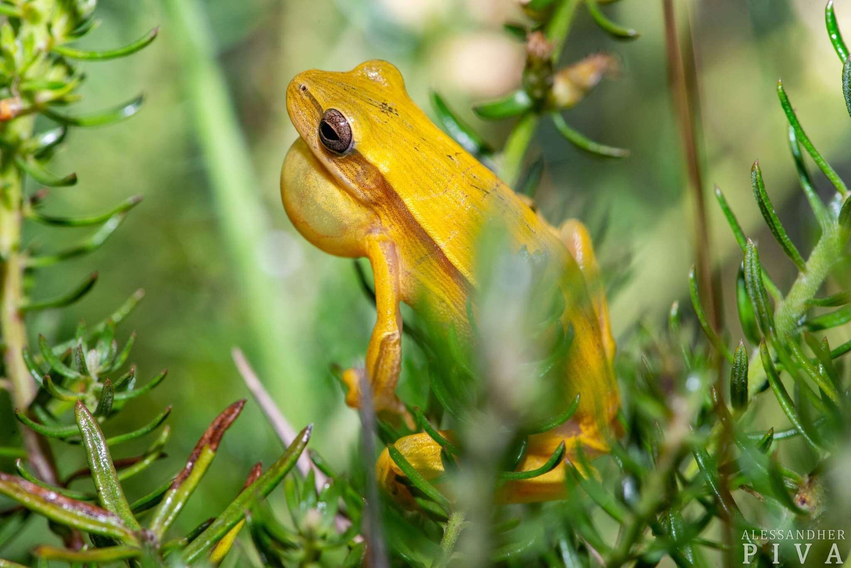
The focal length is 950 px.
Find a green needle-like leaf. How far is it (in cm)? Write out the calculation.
Location: (193, 470)
Edge pixels: (154, 533), (242, 399)
Size in pixels = √((242 − 154)² + (533 − 399)²) = 160 px
Real size ≈ 1.0 cm
Depth = focal length × real size ÷ size in pixels = 950 × 1.0 ÷ 160 = 5.9 cm
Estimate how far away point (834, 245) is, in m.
0.065
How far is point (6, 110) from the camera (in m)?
0.068
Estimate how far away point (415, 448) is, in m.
0.080
